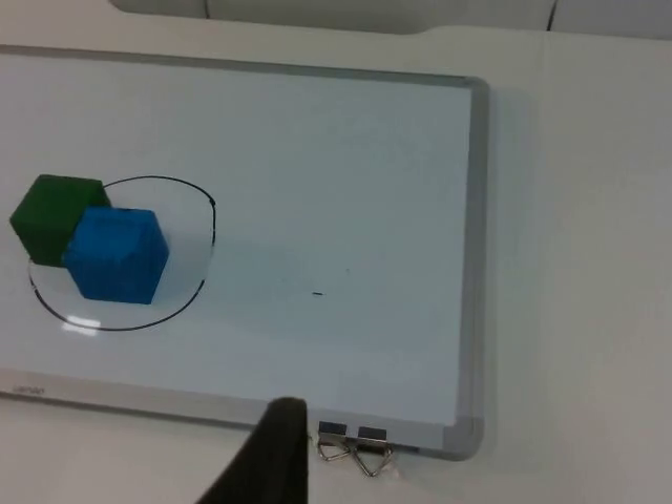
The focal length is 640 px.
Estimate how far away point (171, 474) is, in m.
0.393
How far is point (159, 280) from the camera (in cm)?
48.3
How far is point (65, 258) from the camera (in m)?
0.437
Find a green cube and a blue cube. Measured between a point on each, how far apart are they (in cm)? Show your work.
Green cube: pixel (45, 219), depth ≈ 45.7 cm
Blue cube: pixel (116, 256), depth ≈ 43.1 cm
Difference across the image ≈ 6.4 cm
Depth difference = 45.7 − 43.1 = 2.6 cm
Straight-line distance = √(difference across the image² + depth difference²) = √(6.4² + 2.6²) = 6.9 cm
